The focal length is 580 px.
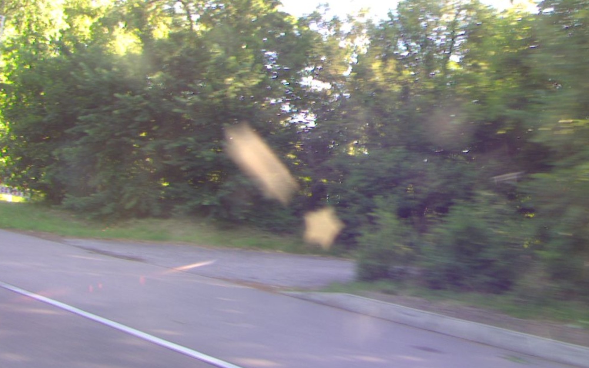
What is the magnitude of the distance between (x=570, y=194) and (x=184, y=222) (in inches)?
569

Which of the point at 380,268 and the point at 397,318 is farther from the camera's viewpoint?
the point at 380,268

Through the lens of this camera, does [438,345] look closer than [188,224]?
Yes

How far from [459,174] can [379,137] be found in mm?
7579

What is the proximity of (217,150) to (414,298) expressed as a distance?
14.1m

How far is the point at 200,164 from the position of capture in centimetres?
2234

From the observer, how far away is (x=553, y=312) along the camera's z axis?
31.8ft

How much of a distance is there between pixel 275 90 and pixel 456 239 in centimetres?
1331

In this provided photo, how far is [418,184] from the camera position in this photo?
1917cm

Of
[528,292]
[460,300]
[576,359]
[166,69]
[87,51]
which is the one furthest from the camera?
[87,51]

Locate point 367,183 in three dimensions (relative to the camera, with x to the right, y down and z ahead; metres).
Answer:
(2.52, -0.03, 19.71)

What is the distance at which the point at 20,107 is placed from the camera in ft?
88.8

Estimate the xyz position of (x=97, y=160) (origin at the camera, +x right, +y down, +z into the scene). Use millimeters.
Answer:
(-7835, -867, 25374)

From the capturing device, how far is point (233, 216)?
71.6 feet

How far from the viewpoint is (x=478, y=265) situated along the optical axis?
11.7 m

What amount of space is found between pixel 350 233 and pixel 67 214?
13.6m

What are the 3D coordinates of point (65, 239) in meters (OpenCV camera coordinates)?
(-6.98, 1.71, 19.31)

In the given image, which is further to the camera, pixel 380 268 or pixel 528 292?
pixel 380 268

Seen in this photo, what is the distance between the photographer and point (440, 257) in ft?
36.7

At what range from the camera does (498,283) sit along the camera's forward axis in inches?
449

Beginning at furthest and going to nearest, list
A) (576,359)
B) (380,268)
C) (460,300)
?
(380,268)
(460,300)
(576,359)

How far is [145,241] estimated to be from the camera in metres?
20.0

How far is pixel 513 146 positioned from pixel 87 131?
15.7 m
